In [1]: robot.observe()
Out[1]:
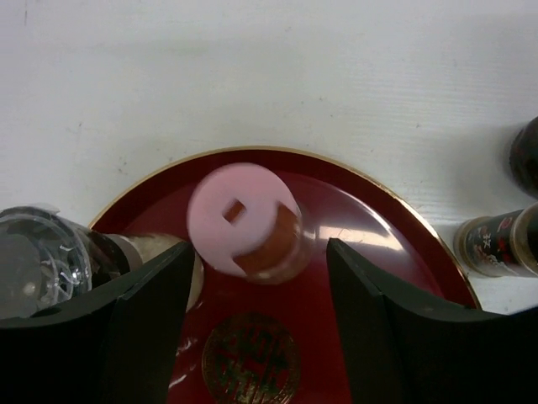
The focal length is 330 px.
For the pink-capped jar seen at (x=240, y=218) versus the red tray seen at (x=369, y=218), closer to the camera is the pink-capped jar.
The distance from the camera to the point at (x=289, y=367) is 23 cm.
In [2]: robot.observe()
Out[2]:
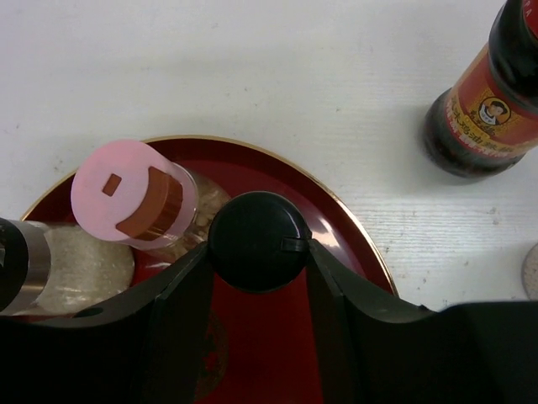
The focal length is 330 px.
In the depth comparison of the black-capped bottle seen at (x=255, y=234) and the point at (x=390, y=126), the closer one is the black-capped bottle seen at (x=255, y=234).
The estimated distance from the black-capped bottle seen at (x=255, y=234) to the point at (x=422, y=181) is 16 cm.
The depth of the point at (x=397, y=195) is 24 cm.
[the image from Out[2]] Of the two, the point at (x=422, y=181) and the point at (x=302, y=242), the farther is the point at (x=422, y=181).
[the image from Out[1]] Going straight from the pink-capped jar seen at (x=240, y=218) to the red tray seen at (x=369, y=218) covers 13 cm.
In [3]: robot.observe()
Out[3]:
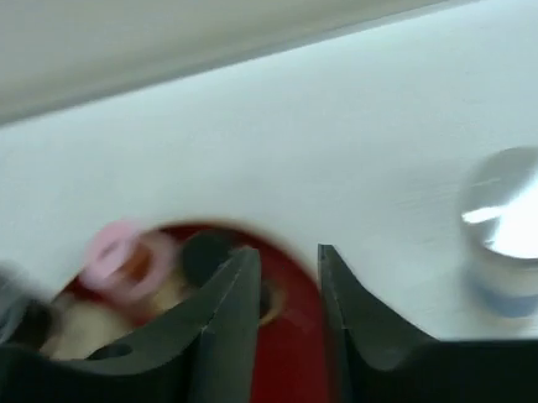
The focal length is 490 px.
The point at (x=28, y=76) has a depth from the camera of 61 cm.
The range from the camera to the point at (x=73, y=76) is 61 cm.
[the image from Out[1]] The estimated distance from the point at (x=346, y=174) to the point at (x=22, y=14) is 34 cm.
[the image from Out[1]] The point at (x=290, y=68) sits 27 cm from the camera.
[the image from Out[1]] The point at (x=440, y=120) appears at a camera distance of 25 cm.
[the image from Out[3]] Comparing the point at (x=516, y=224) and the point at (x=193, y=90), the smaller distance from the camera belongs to the point at (x=516, y=224).
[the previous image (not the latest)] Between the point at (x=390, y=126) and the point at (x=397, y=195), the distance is 5 cm.
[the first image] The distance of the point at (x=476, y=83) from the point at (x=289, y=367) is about 25 cm.
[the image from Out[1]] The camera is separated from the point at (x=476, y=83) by 25 cm.
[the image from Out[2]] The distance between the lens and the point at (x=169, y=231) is 15 cm.
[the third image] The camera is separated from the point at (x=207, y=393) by 8 cm.
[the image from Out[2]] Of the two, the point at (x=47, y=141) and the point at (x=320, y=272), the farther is the point at (x=47, y=141).
